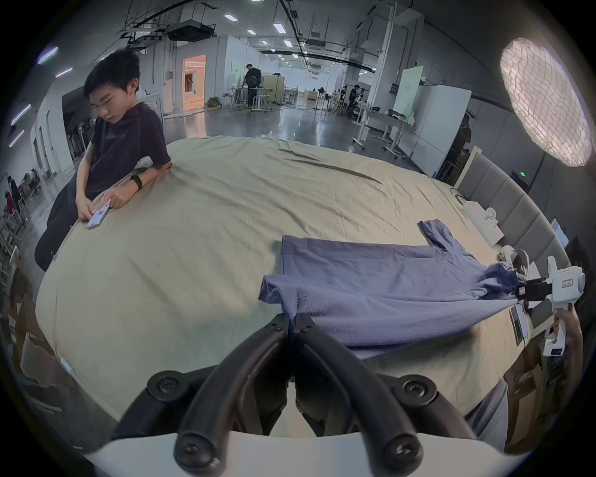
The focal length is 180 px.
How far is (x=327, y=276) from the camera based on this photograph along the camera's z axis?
12.19 inches

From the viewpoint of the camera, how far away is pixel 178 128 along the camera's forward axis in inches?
112.84

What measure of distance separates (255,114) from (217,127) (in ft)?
5.009

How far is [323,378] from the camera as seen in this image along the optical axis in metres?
0.060

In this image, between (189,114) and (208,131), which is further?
(189,114)

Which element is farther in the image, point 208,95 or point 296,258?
point 208,95

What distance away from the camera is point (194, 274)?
27.7 centimetres

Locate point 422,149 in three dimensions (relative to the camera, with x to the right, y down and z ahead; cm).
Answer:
(235.8, -170.3, 249.9)

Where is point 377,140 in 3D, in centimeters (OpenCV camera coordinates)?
(192.5, -240.6, 359.8)

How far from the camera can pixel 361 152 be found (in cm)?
254.2

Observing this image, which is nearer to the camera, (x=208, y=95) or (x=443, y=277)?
(x=443, y=277)

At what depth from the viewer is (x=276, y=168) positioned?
58.9cm

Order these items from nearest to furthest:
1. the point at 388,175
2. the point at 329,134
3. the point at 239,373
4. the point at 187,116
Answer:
the point at 239,373 → the point at 388,175 → the point at 329,134 → the point at 187,116

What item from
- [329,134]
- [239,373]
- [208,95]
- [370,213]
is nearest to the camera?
[239,373]

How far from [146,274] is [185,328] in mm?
144

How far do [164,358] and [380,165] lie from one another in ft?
3.526

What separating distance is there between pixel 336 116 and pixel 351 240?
6270mm

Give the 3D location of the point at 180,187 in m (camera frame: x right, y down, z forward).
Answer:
(-0.361, -0.158, 0.449)

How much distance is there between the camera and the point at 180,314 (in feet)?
0.737

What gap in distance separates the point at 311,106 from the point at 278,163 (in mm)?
6554

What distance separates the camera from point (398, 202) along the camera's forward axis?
1.876 ft

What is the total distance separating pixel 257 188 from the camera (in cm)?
48.3

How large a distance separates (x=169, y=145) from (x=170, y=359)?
105.3 cm
